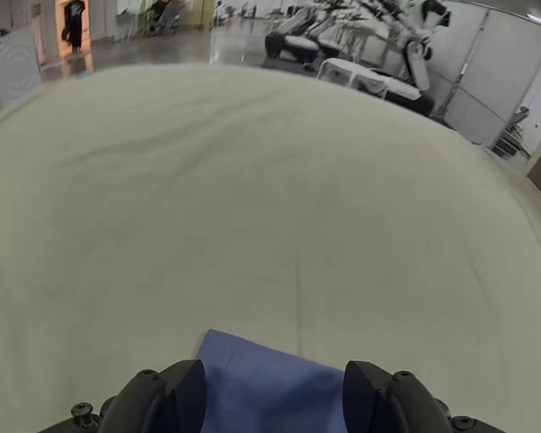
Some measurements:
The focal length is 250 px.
* **depth of the spot at [178, 273]:** 14.8 centimeters
* **depth of the spot at [217, 208]:** 19.4 centimeters
* **the spot at [243, 75] or the spot at [223, 254] in front:** the spot at [223, 254]
* **3D dist the spot at [239, 156] to the spot at [104, 337]:** 20.5 centimeters
* **depth at the spot at [239, 156]:** 25.4 centimeters
